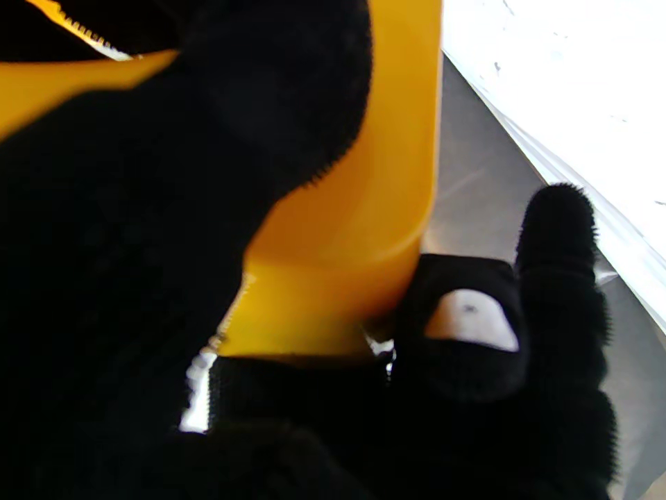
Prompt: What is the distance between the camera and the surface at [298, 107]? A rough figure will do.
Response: 6 centimeters

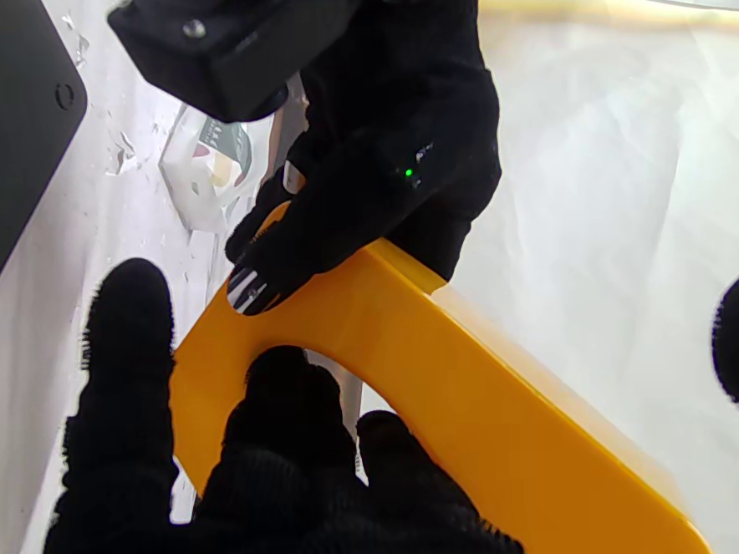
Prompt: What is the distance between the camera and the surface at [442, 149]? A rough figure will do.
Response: 14 centimeters

